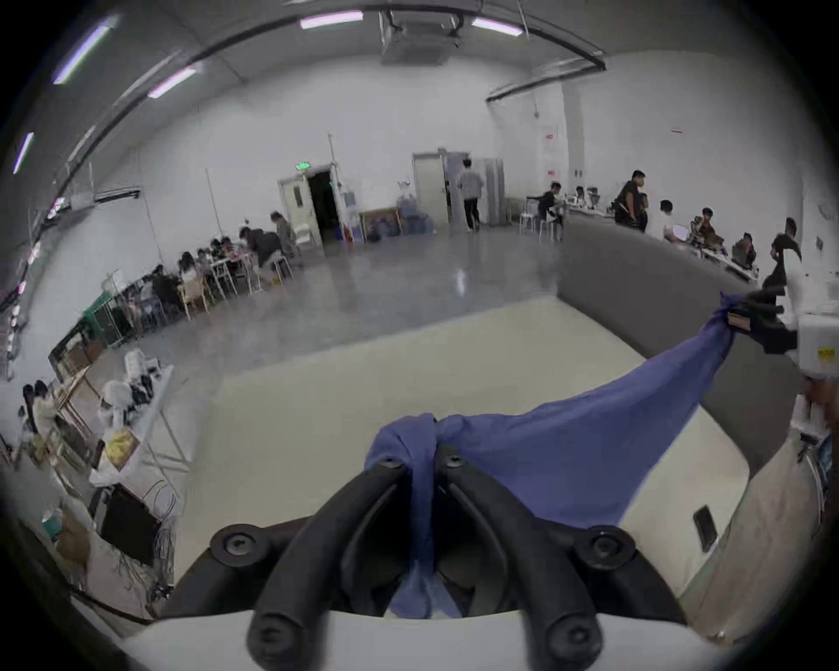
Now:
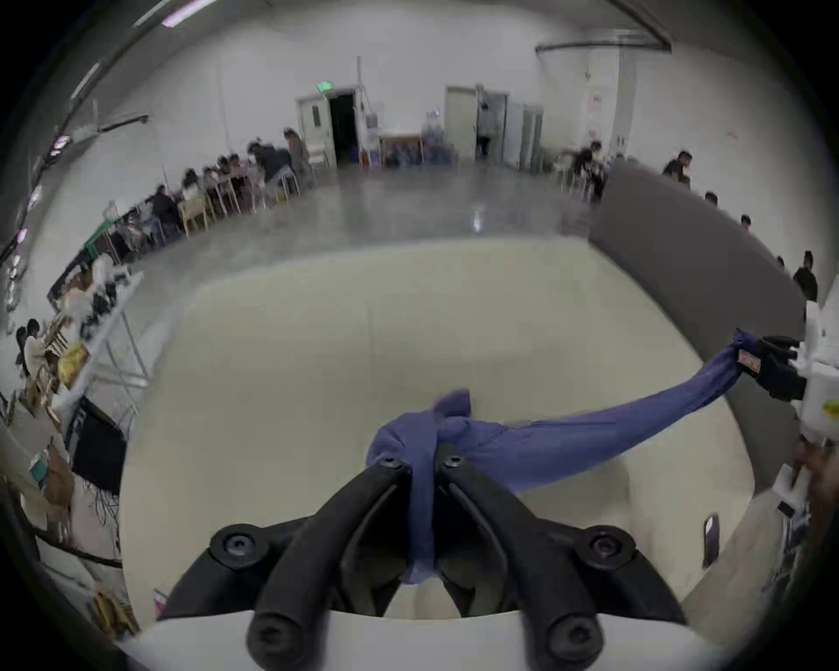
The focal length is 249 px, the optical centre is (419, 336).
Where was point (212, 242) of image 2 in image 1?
[214, 324]
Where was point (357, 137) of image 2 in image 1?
[338, 214]
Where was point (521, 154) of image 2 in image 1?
[489, 209]
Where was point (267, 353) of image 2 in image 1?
[305, 435]
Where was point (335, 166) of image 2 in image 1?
[321, 245]
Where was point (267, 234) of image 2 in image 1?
[267, 318]
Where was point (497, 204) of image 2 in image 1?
[474, 266]
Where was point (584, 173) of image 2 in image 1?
[549, 216]
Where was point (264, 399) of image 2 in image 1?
[311, 471]
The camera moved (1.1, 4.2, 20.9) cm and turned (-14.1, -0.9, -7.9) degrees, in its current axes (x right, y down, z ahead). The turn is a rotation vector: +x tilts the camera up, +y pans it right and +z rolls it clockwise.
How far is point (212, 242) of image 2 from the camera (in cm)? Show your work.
In image 1: (214, 324)
Lens distortion: too large to triangulate
Estimated depth ≈ 253.6 cm
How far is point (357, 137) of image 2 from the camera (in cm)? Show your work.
In image 1: (338, 214)
Lens distortion: too large to triangulate
Estimated depth ≈ 452.4 cm
